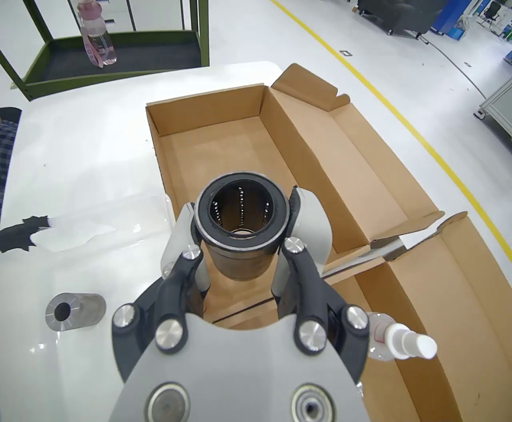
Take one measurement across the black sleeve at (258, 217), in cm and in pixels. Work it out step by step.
Actual span ≈ 5.1 cm
Endpoints: (205, 242), (288, 204)
Span in the image = √((288 - 205)² + (242 - 204)²) = 91 px
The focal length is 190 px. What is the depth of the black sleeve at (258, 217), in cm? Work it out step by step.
Distance = focal length × actual span / span in the image = 190 × 5.1 / 91 = 10.6 cm
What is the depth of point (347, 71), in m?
1.739
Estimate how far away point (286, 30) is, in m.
1.973
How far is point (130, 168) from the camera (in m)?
0.318
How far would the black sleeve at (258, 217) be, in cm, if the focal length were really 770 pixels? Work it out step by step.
Distance = focal length × actual span / span in the image = 770 × 5.1 / 91 = 43.2 cm
